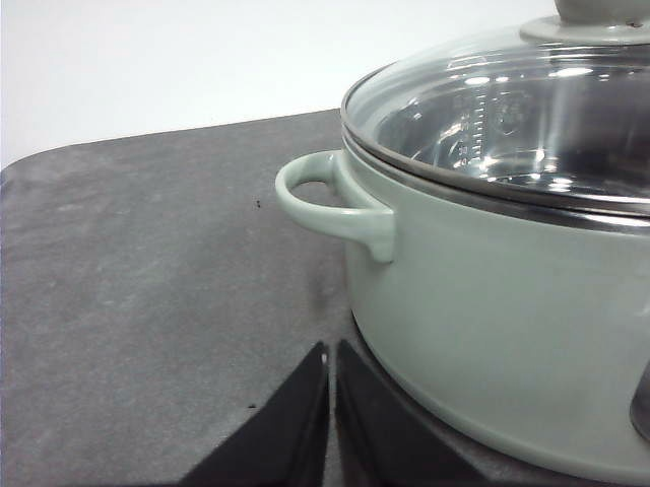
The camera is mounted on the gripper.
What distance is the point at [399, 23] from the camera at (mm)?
Depth: 689 mm.
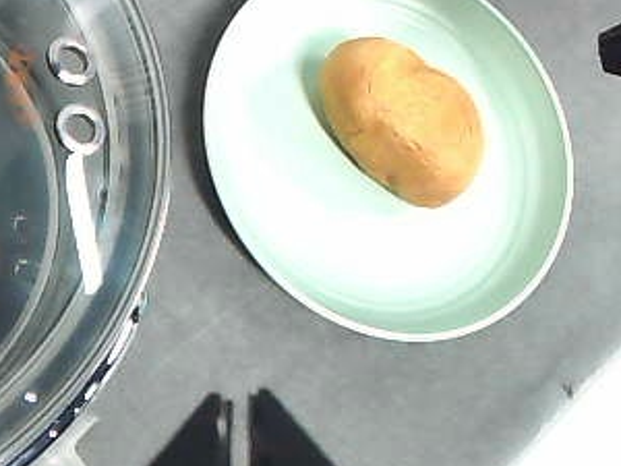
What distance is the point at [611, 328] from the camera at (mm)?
Depth: 521 mm.
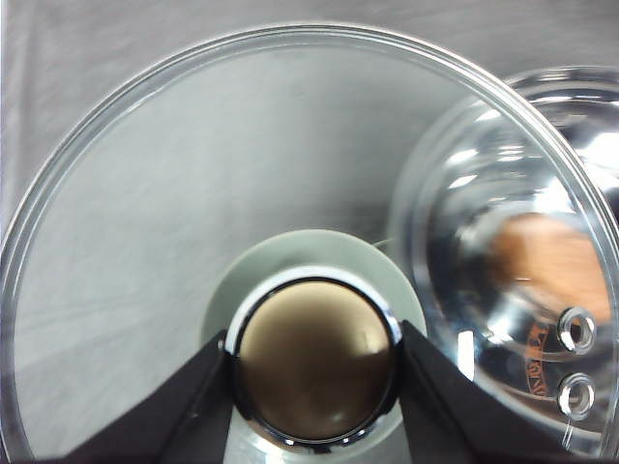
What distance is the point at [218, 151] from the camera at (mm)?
Depth: 467 mm.
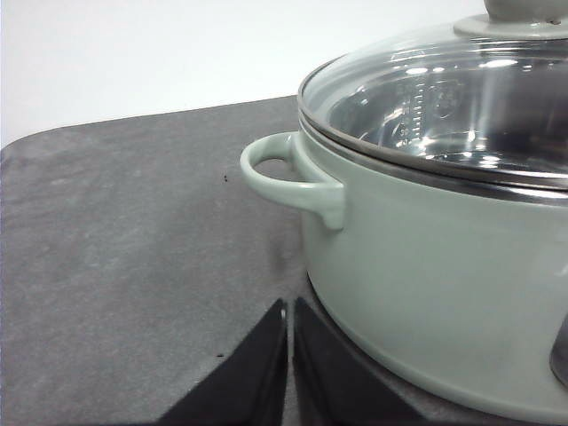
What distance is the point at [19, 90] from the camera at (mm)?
Depth: 654 mm.
